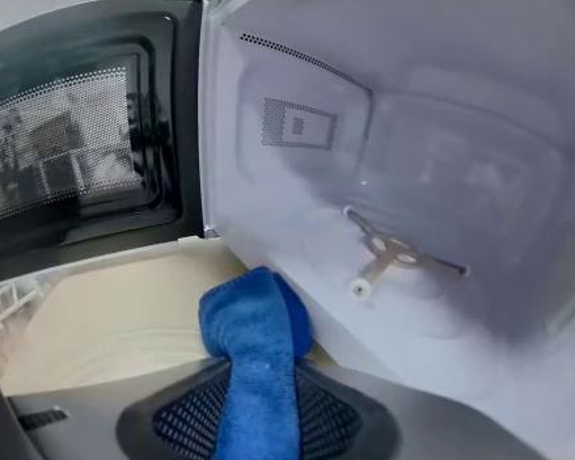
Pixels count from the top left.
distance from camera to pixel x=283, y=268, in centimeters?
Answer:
~14.1 centimetres.
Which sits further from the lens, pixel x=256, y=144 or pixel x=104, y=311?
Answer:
Pixel x=256, y=144.
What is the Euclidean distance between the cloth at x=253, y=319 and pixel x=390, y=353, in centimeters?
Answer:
~7.8 centimetres.
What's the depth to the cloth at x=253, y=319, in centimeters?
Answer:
~10.0 centimetres.
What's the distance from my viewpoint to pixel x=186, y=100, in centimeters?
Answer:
~15.0 centimetres.
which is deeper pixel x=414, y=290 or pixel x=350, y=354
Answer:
Pixel x=414, y=290.
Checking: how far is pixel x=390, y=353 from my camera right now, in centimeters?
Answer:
~8.9 centimetres.
